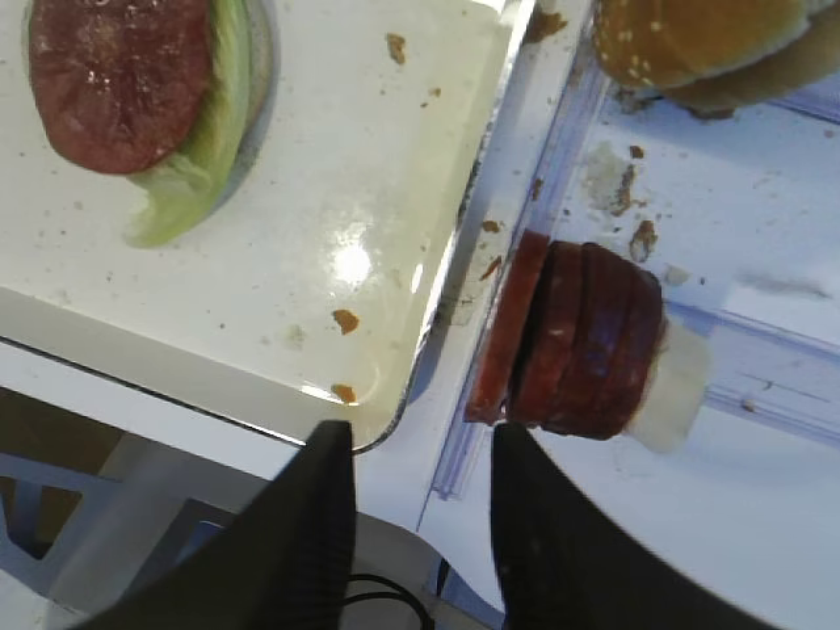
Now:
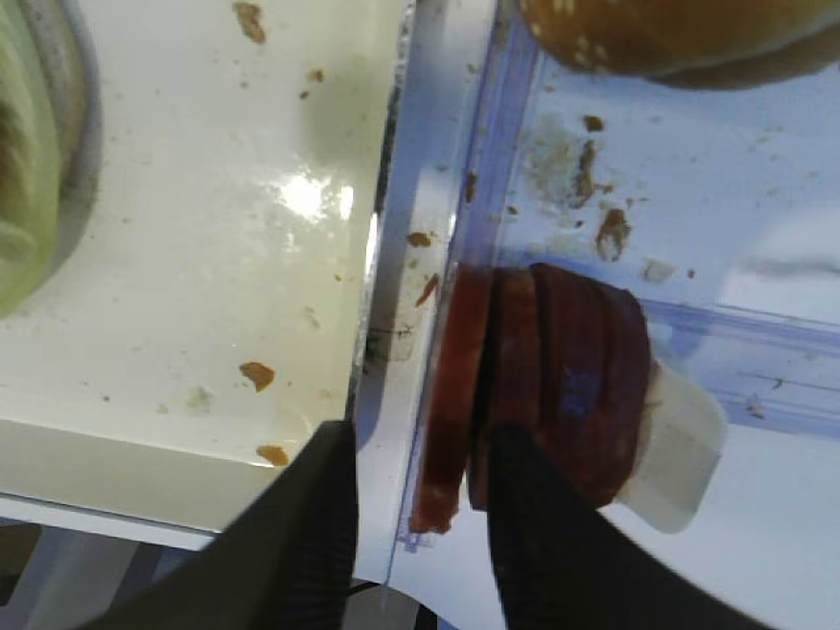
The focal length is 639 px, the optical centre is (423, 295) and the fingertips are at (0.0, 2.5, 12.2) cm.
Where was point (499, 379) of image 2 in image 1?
[548, 304]
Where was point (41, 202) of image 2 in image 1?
[224, 153]
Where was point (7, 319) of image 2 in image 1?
[162, 248]
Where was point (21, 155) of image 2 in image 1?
[221, 117]
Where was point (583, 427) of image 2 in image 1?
[606, 352]
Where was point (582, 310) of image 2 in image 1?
[614, 269]
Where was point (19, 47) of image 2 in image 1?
[239, 39]
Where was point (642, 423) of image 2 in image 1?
[651, 365]
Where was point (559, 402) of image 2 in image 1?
[590, 329]
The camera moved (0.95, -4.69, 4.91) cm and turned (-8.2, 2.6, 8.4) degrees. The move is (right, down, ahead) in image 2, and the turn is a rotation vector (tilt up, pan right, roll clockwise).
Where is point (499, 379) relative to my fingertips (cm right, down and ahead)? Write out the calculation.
Same point in image 1: (548, 304)
Lens distortion: small
Without the rotation = (548, 304) rotated by (8.2, -2.6, -8.4) degrees = (513, 196)
Parallax in y = 196 - 379 = -183 px
Pixels from centre = 196 - 295 = -99 px
Depth = (focal length * move down - pixels from centre * move ahead) / parallax = (639 * (-4.69) - (-99) * 4.91) / (-183) = (-2996.91 - (-486.09)) / (-183) = -2510.82 / (-183) = 13.7 cm
Right of the camera = (x - centre x) * depth / focal length = (499 - 423) * 13.7 / 639 = 1.6 cm
Down from the camera = (y - centre y) * depth / focal length = (379 - 295) * 13.7 / 639 = 1.8 cm
From the fingertips = (right, down, depth) - fingertips = (1.6, 1.8, 13.7) - (0.0, 2.5, 12.2) = (1.6, -0.7, 1.5) cm
Would closing now pinch that exact spot? no
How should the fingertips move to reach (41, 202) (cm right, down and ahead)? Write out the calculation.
Same point in image 1: (224, 153)
Lens distortion: small
Without the rotation = (224, 153) rotated by (8.2, -2.6, -8.4) degrees = (156, 86)
Parallax in y = 86 - 202 = -116 px
Pixels from centre = 86 - 295 = -209 px
Depth = (focal length * move down - pixels from centre * move ahead) / parallax = (639 * (-4.69) - (-209) * 4.91) / (-116) = (-2996.91 - (-1026.19)) / (-116) = -1970.72 / (-116) = 17.0 cm
Right of the camera = (x - centre x) * depth / focal length = (41 - 423) * 17.0 / 639 = -10.2 cm
Down from the camera = (y - centre y) * depth / focal length = (202 - 295) * 17.0 / 639 = -2.5 cm
From the fingertips = (right, down, depth) - fingertips = (-10.2, -2.5, 17.0) - (0.0, 2.5, 12.2) = (-10.2, -5.0, 4.8) cm
Would closing now pinch that exact spot? no
